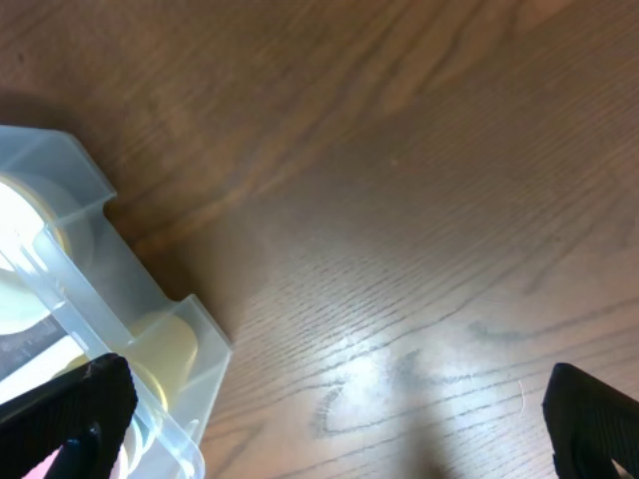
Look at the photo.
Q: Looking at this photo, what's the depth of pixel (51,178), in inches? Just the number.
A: 12.9
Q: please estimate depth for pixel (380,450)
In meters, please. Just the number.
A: 0.395
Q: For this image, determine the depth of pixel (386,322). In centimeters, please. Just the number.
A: 35.8
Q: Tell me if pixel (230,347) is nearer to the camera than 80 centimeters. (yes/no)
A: Yes
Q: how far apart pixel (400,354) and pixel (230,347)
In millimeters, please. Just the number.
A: 147
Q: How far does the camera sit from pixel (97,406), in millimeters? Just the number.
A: 85
